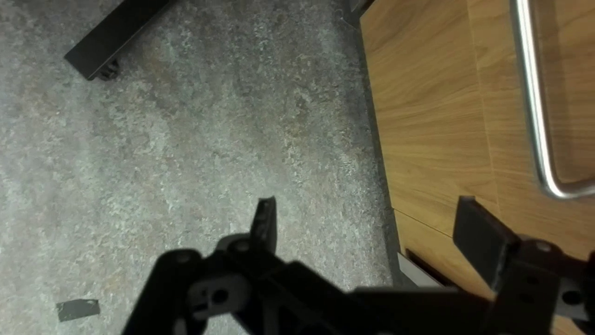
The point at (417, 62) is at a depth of 57 centimeters.
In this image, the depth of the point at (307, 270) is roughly 10 centimeters.
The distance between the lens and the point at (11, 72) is 81 centimeters.
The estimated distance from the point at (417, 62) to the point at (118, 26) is 65 centimeters.
